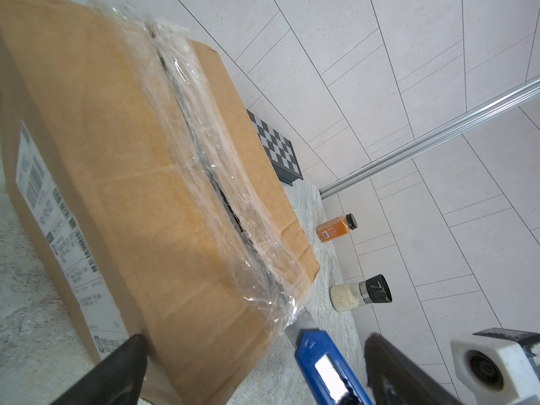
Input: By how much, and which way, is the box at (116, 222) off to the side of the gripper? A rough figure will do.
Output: Left: 5 cm
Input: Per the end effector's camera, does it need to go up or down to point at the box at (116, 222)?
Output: Up
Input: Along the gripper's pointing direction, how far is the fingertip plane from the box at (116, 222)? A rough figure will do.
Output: 2 cm
